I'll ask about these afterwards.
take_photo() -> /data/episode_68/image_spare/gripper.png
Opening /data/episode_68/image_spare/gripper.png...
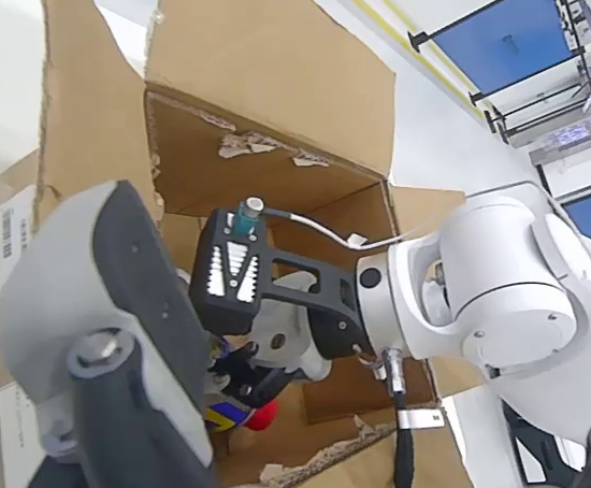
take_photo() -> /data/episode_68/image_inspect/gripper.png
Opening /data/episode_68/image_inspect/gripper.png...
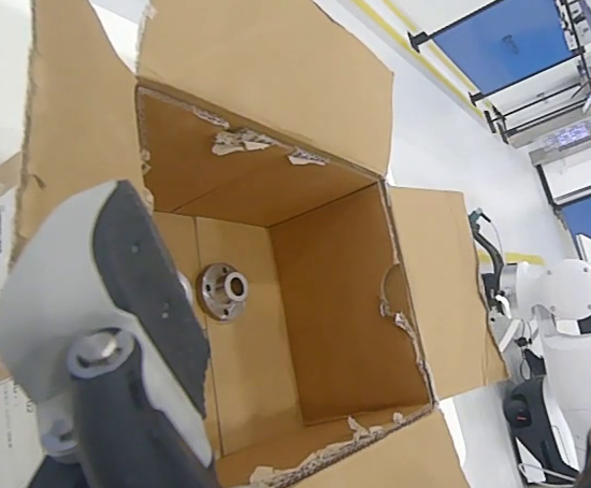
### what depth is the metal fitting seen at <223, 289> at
20.8 inches.

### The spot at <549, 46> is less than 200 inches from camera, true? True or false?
True.

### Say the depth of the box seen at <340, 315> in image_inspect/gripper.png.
21.9 inches.

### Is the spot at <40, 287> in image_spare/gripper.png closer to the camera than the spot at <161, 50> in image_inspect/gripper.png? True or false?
True.

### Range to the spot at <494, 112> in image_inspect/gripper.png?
189.3 inches.

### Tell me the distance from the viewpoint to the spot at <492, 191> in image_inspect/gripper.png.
163.9 inches.

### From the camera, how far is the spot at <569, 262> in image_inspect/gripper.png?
23.1 inches.

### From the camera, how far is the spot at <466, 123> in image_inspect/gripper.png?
165.6 inches.

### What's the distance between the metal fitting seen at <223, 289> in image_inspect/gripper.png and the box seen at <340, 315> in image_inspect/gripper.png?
4.9 inches.

